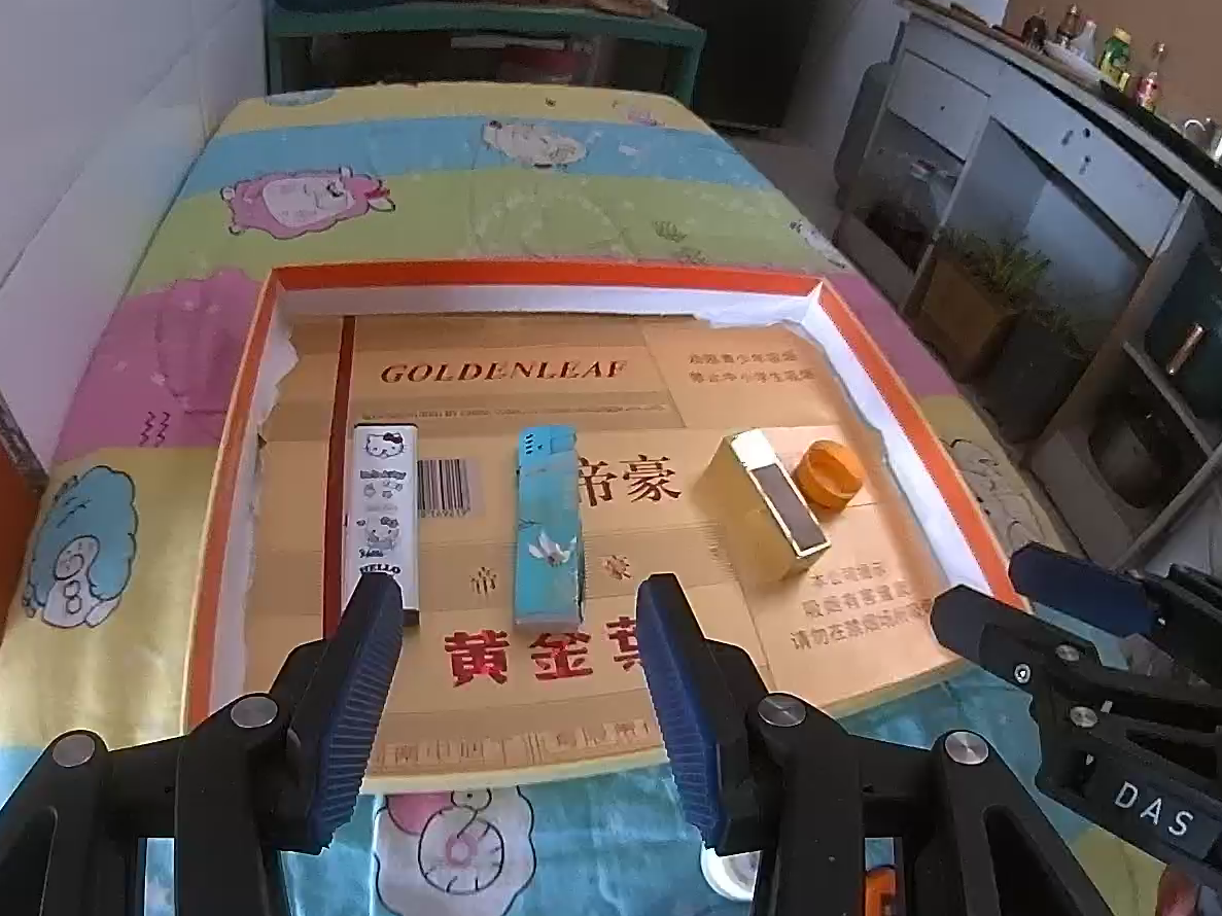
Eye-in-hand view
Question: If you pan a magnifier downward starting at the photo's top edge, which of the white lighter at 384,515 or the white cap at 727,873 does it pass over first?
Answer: the white lighter

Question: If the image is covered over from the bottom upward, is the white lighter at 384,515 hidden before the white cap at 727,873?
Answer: no

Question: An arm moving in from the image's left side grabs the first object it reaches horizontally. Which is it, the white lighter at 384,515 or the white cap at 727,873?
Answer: the white lighter

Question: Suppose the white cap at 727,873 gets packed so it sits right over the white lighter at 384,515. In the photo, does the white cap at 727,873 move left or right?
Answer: left

